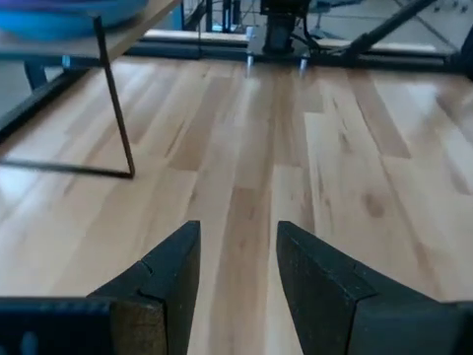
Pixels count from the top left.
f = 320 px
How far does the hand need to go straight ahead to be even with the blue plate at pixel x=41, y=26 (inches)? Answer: About 8.4 inches.
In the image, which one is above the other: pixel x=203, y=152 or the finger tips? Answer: In the image, pixel x=203, y=152 is above the finger tips.
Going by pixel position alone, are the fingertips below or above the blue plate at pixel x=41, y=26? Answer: In the photo, the fingertips are below the blue plate at pixel x=41, y=26.
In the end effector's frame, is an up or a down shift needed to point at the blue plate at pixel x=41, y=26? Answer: Move the gripper up.
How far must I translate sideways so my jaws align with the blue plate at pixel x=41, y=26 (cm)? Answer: Estimate: 16.4 centimeters left.
